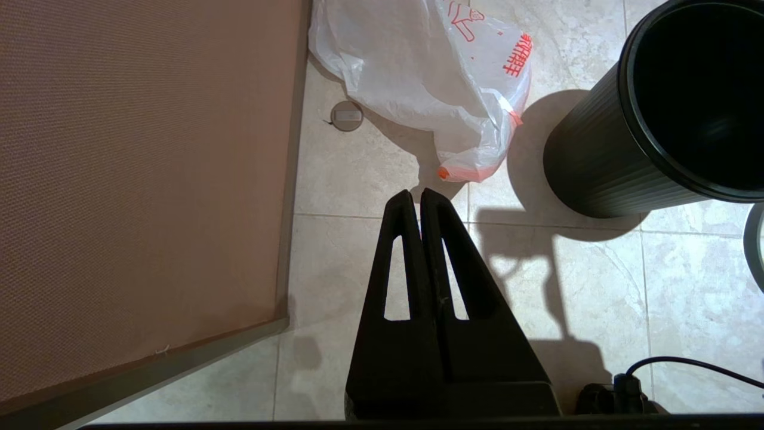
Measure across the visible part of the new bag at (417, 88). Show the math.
Real size: about 31.6 cm
Edges: (344, 85), (527, 95)
Apparent size = sqrt((527 - 344)^2 + (95 - 85)^2) = 183 px
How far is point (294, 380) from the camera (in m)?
0.615
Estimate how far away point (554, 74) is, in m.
0.735
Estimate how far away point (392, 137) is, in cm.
69.8
